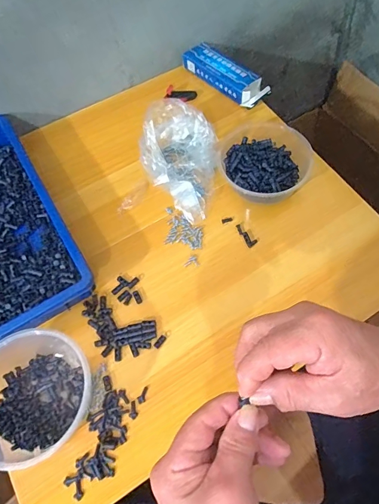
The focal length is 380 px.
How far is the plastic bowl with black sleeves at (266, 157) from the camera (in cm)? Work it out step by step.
Opposite edges: (221, 162), (313, 162)
True size ≈ 14.6 cm
Apparent size = 313 - 221 = 92 px
Depth = focal length · true size / apparent size = 380 · 14.6 / 92 = 60.3 cm
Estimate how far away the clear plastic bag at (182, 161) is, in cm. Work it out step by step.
Opposite edges: (189, 103), (190, 222)
True size ≈ 18.6 cm
Apparent size = √((190 - 189)² + (222 - 103)²) = 119 px
Depth = focal length · true size / apparent size = 380 · 18.6 / 119 = 59.4 cm
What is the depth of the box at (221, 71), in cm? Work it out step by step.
Opposite edges: (187, 50), (262, 98)
True size ≈ 16.7 cm
Apparent size = √((262 - 187)² + (98 - 50)²) = 89 px
Depth = focal length · true size / apparent size = 380 · 16.7 / 89 = 71.3 cm
